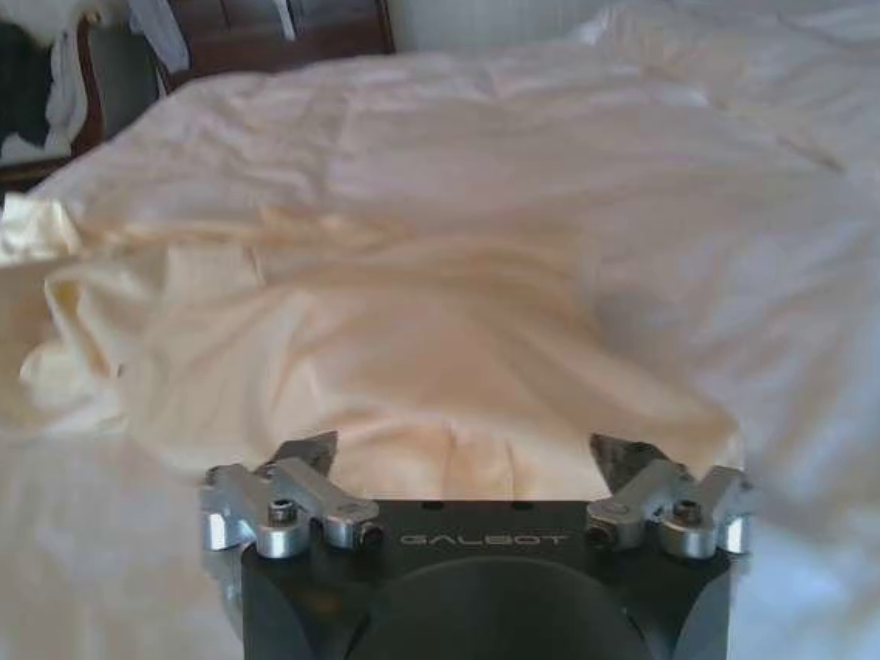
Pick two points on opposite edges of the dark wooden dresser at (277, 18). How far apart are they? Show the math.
Physical size ≈ 97.4 cm
Edges: (185, 34), (386, 1)
Size in the image = √((386 − 185)² + (34 − 1)²) = 204 px
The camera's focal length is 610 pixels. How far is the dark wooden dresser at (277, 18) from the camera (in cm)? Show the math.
Depth = focal length × physical size / size in the image = 610 × 97.4 / 204 = 291.2 cm
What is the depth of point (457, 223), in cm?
61.0
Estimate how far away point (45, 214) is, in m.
0.650
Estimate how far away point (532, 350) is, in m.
0.307
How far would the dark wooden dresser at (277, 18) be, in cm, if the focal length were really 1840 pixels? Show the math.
Depth = focal length × physical size / size in the image = 1840 × 97.4 / 204 = 878.5 cm
